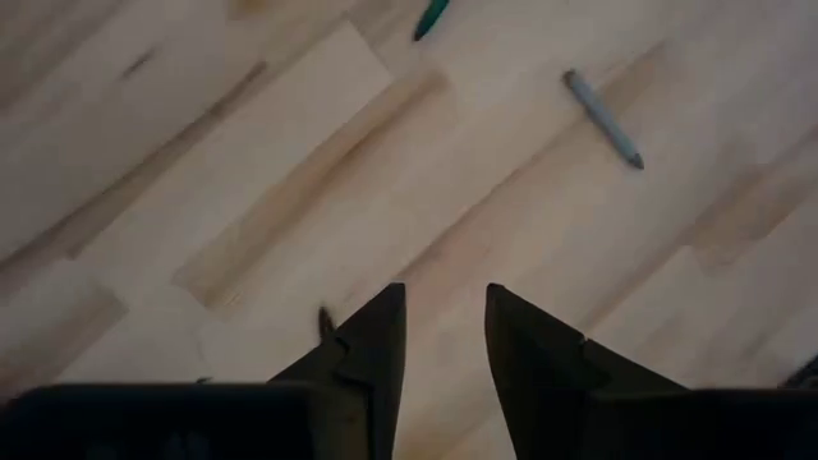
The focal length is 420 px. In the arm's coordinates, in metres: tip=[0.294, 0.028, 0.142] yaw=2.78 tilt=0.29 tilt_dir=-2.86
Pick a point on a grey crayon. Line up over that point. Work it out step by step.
Grey crayon: at (601, 115)
Going straight down, the gripper lands at: (370, 222)
Gap right in the picture ~ 0.153 m
Gap up in the picture ~ 0.067 m
Picture right, in the arm's axes = (cos(yaw), sin(yaw)) = (cos(2.78), sin(2.78)) = (-0.935, 0.354)
Picture up, in the arm's axes = (-sin(yaw), cos(yaw)) = (-0.354, -0.935)
Move = gap right * picture right + gap up * picture up = 0.153 * (-0.935, 0.354) + 0.067 * (-0.354, -0.935) = (-0.167, -0.008) m
Goal = tip + move = (0.294, 0.028) + (-0.167, -0.008) = (0.127, 0.020) m
Distance to move = sqrt((-0.167)**2 + (-0.008)**2) = 0.167 m
Lined up before moving (within 0.02 m)? 0.167 >= 0.02, so no
